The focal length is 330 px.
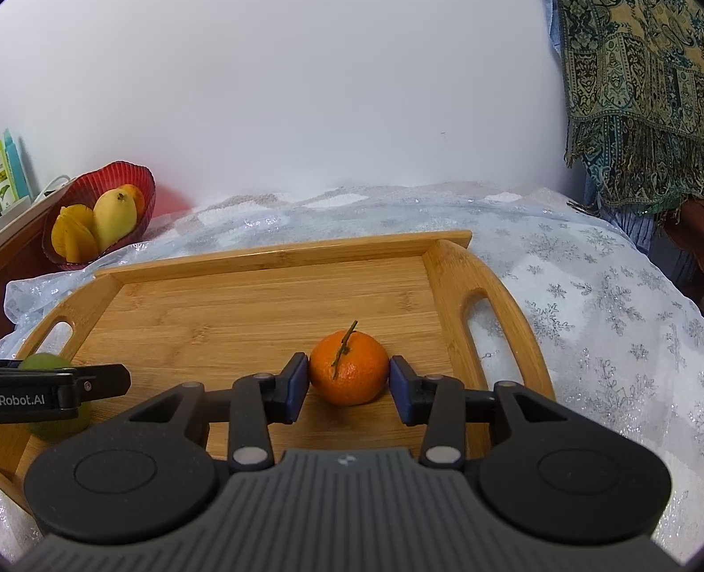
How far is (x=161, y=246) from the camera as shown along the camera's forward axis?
349 mm

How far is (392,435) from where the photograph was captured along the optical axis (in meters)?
0.146

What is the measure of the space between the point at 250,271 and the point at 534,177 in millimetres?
527

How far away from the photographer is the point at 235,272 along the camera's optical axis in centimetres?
27.6

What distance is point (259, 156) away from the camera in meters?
0.509

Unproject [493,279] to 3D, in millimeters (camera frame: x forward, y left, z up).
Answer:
(181, -83, 3)

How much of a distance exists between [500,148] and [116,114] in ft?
2.304

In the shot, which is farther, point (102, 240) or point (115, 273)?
point (102, 240)

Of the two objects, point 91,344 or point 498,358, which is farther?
point 91,344

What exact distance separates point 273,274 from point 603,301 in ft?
0.901

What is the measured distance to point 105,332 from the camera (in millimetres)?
227

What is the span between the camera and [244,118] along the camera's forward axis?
47.0cm

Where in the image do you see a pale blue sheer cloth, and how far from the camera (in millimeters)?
[596,309], 203 millimeters

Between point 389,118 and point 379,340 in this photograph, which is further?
point 389,118

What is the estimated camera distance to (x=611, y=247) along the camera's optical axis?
0.276 meters

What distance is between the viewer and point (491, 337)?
18.4cm

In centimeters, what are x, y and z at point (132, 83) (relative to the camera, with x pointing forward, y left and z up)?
(40.4, 38.9, 35.7)

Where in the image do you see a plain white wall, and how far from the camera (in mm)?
[308, 96], 454 mm

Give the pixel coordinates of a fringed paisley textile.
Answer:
(636, 87)

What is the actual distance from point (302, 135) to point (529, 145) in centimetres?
39.8
